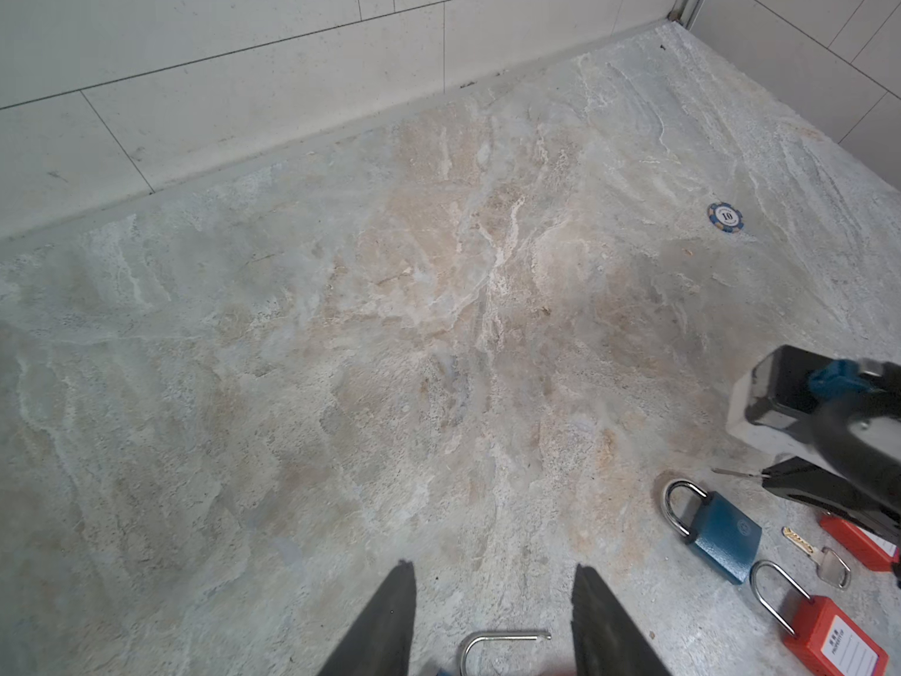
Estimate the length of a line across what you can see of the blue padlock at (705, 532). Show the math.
Physical size ≈ 4.4 cm
Edge pixels: (692, 549), (730, 503)
Size in the image = sqrt((730 - 692)^2 + (549 - 503)^2) = 60 px
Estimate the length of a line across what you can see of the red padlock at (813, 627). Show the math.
Physical size ≈ 4.2 cm
Edge pixels: (791, 651), (836, 605)
Size in the image = sqrt((836 - 791)^2 + (651 - 605)^2) = 64 px
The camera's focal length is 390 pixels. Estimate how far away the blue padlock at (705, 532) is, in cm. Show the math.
Depth = focal length * physical size / size in the image = 390 * 4.4 / 60 = 28.6 cm
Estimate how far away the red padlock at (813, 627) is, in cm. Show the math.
Depth = focal length * physical size / size in the image = 390 * 4.2 / 64 = 25.6 cm
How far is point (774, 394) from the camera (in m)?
0.176
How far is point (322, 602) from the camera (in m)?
0.243
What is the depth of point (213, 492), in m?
0.260
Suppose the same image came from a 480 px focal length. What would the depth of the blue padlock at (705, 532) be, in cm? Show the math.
Depth = focal length * physical size / size in the image = 480 * 4.4 / 60 = 35.2 cm
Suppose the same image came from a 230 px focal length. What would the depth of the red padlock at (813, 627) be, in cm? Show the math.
Depth = focal length * physical size / size in the image = 230 * 4.2 / 64 = 15.1 cm
